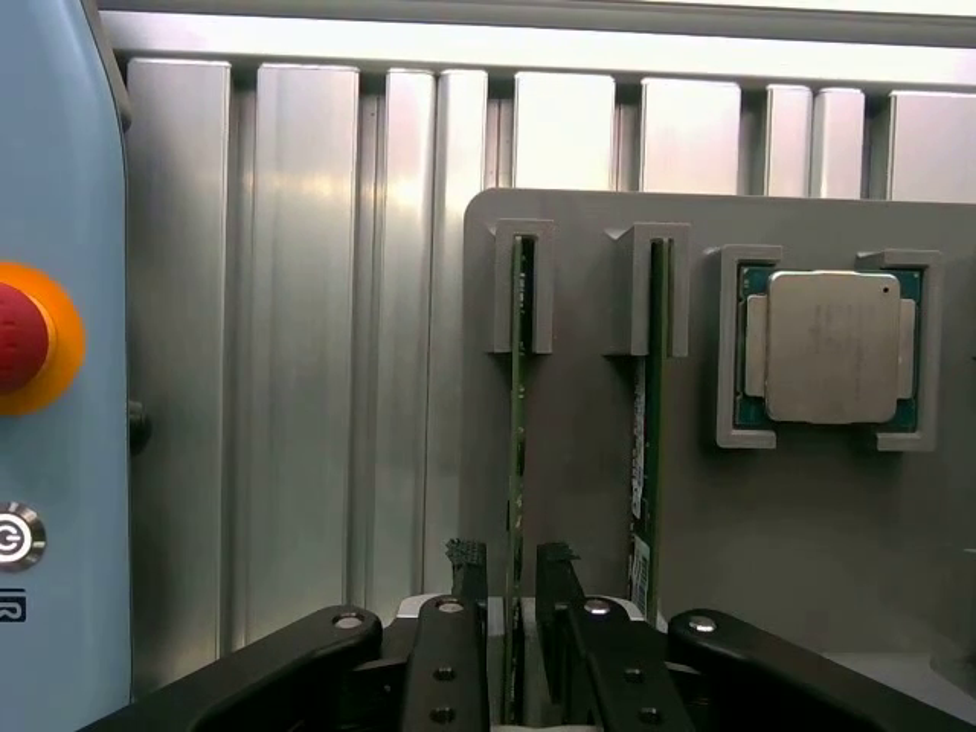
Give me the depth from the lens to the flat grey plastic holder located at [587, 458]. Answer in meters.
approximately 0.181 m

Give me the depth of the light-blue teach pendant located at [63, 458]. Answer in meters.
approximately 0.149 m

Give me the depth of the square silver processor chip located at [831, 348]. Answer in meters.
approximately 0.168 m

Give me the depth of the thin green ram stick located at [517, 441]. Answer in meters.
approximately 0.164 m

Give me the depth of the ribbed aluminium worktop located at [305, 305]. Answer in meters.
approximately 0.186 m

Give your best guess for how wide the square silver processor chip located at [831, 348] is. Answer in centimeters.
approximately 3.8 cm

